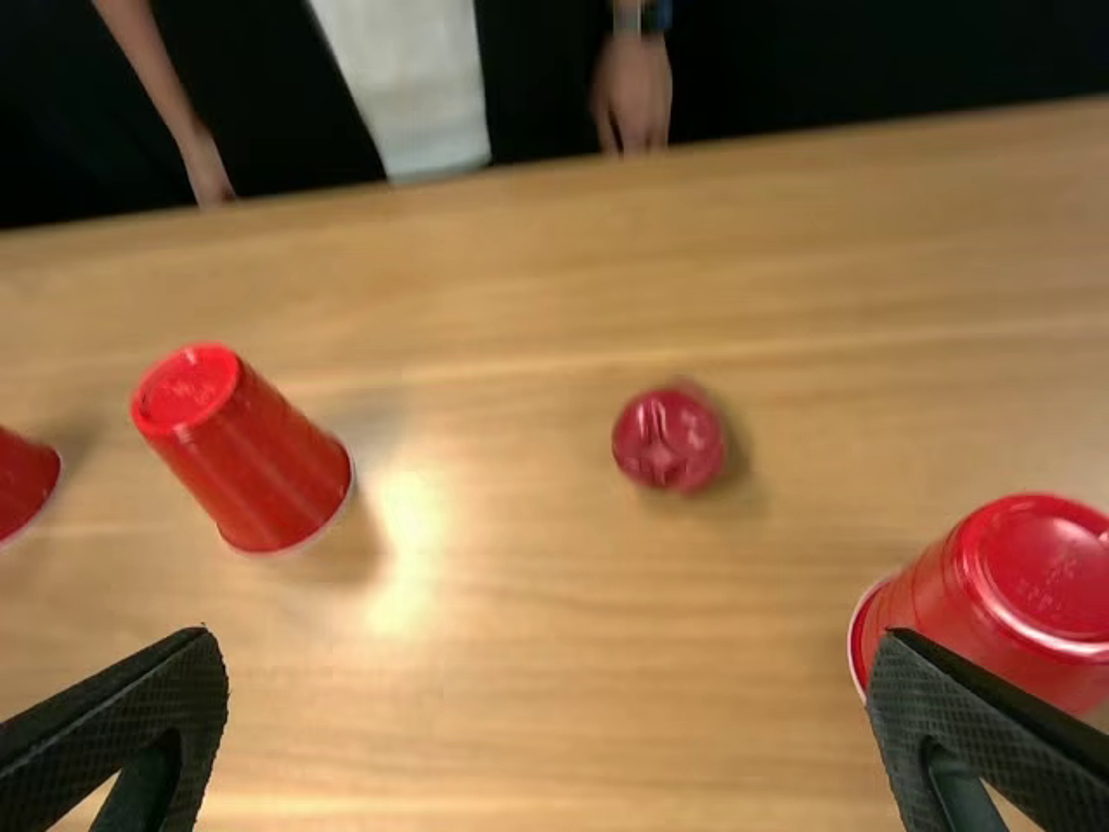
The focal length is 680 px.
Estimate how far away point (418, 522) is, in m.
0.416
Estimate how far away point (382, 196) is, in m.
0.622
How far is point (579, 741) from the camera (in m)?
0.329
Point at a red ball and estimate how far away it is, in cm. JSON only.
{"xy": [667, 434], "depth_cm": 36.4}
